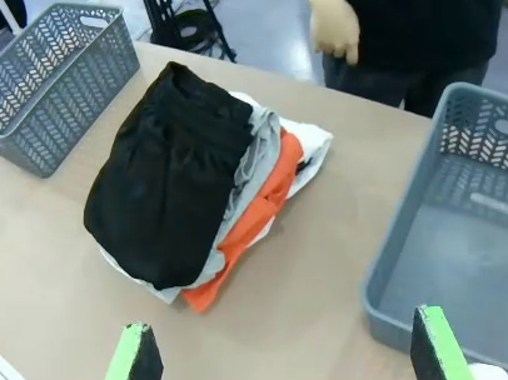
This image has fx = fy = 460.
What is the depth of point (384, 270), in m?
0.475
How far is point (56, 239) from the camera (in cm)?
60.7
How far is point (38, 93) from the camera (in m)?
0.778
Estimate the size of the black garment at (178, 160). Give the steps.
Physical size ≈ 22.5 cm
Edge pixels: (126, 272), (214, 85)
Apparent size = √((214 - 126)² + (272 - 85)²) = 207 px
